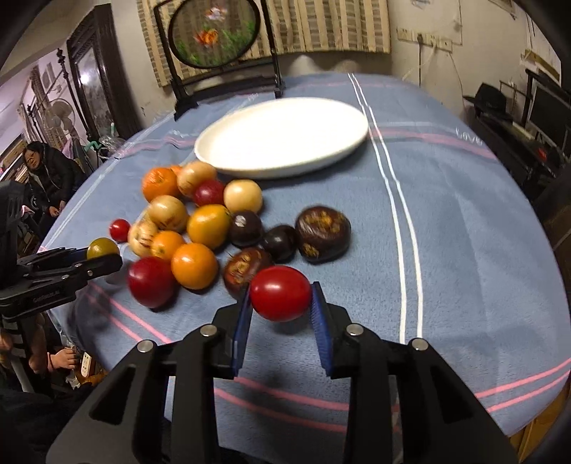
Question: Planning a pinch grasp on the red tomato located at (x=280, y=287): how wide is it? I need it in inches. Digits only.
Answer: 1.3

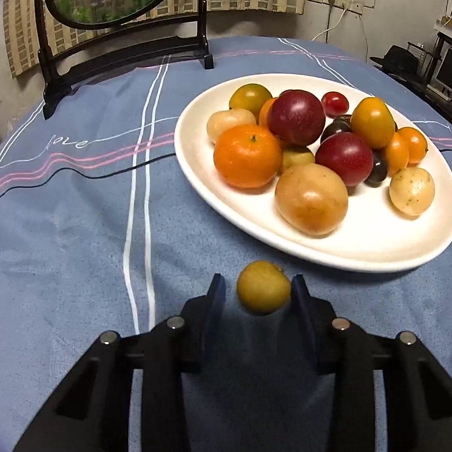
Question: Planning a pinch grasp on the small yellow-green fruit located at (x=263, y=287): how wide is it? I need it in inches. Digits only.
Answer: 1.0

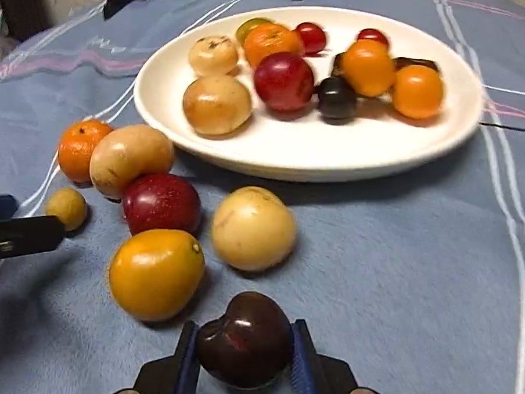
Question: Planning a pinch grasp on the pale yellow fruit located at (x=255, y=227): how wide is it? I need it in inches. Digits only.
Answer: 1.5

